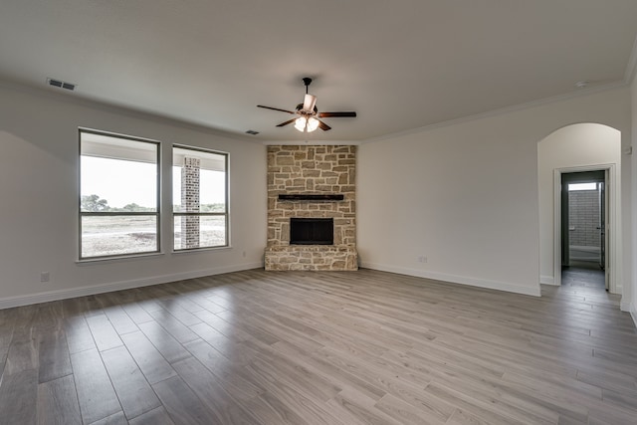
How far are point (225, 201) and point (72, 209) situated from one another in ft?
8.38

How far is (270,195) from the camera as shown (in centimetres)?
669

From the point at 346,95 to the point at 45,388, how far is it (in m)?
4.26

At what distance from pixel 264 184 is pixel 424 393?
216 inches

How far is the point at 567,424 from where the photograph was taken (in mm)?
1690

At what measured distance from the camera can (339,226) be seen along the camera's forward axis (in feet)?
21.7

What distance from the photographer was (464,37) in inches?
105

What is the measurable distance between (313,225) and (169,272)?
310 cm

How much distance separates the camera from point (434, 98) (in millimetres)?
4121

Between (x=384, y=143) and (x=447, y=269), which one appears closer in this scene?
(x=447, y=269)

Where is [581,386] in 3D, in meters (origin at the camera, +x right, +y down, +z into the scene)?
(1.91, 1.27, 2.05)

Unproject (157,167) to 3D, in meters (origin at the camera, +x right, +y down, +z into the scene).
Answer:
(-2.92, -0.81, 5.14)

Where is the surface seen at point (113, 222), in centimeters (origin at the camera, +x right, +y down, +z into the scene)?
(-339, 16, 469)

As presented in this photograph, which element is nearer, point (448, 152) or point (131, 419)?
point (131, 419)

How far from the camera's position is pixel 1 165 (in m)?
3.69

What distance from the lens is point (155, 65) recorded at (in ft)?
10.5

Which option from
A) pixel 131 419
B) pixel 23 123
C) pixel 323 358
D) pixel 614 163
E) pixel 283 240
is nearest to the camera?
pixel 131 419

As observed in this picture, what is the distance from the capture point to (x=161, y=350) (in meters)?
2.61

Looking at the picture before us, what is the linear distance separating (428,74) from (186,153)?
4.52 metres

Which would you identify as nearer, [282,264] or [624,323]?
[624,323]

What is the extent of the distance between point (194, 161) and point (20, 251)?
287 centimetres

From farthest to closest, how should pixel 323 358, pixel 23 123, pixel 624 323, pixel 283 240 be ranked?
pixel 283 240 → pixel 23 123 → pixel 624 323 → pixel 323 358

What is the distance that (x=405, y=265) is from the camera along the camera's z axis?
19.3 ft
